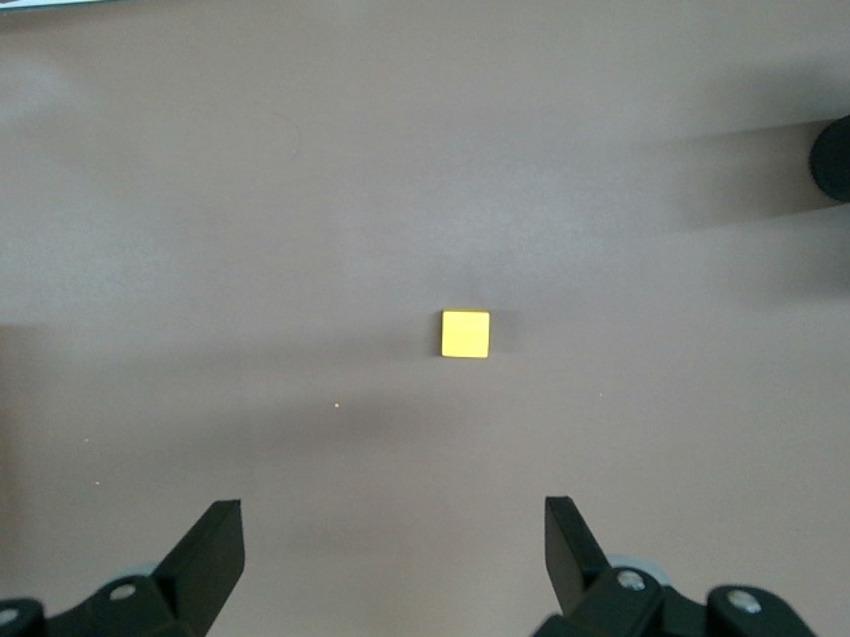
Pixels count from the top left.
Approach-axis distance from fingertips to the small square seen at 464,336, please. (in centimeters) 38.8cm
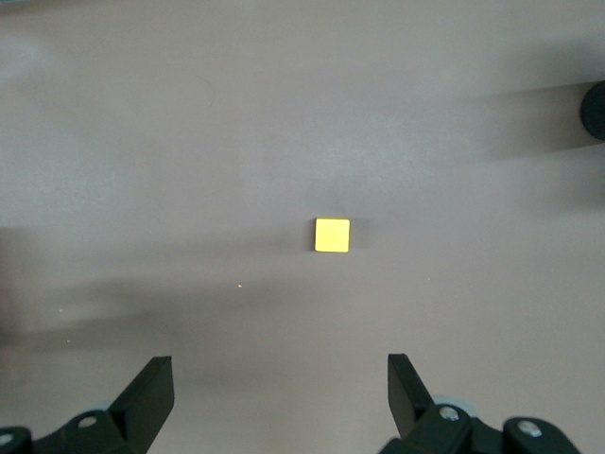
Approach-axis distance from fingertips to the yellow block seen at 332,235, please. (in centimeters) 38.5cm
